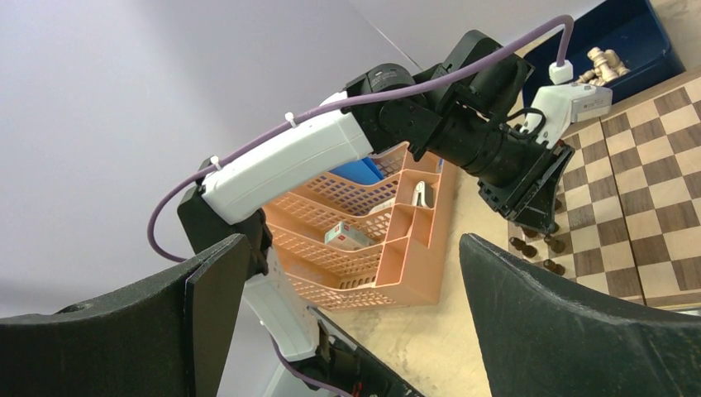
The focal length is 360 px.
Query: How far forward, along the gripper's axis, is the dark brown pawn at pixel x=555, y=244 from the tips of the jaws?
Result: 6.0 inches forward.
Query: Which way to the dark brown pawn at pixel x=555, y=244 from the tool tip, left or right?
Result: Easy: right.
